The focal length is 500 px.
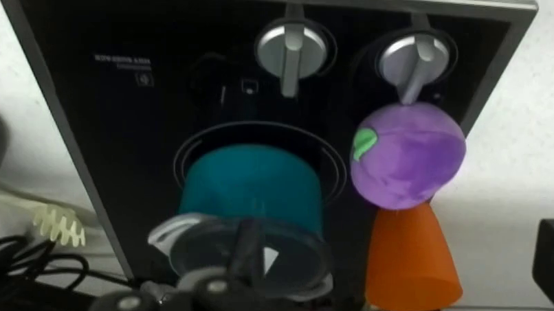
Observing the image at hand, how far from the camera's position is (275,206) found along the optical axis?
34.1 centimetres

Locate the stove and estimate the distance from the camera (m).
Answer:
(93,95), 0.356 m

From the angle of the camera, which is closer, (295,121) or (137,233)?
(295,121)

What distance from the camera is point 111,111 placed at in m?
0.367

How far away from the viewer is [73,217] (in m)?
0.480

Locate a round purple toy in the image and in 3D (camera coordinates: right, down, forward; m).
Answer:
[407,156], at (0.079, 0.001, 0.299)

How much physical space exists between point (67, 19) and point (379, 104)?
205 mm

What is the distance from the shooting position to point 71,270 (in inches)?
22.52

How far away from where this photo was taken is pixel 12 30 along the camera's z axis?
329 millimetres

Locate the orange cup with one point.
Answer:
(411, 259)

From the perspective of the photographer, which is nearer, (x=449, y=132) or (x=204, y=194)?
(x=449, y=132)

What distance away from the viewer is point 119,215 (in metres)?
0.481

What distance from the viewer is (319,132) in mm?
372

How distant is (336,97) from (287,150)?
66 mm

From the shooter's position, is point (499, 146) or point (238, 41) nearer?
point (238, 41)

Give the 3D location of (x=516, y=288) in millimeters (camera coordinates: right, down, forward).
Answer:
(292, 163, 597)

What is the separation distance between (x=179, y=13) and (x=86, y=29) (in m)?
0.059

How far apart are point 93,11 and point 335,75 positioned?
0.500ft

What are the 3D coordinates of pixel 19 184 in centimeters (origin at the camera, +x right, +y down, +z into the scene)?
(-22.6, 2.6, 45.4)

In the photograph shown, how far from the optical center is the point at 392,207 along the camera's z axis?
33.7 centimetres

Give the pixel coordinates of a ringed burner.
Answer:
[260, 132]
